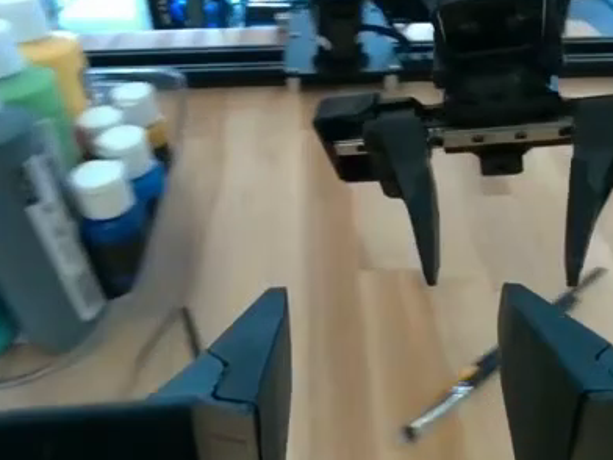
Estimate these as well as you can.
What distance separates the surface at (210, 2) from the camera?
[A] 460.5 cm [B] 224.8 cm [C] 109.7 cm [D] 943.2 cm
[B] 224.8 cm

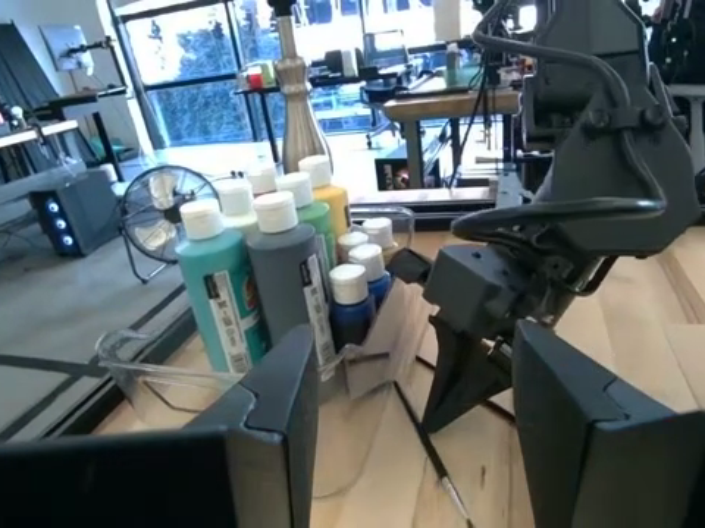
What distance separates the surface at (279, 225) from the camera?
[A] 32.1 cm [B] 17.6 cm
[A] 32.1 cm

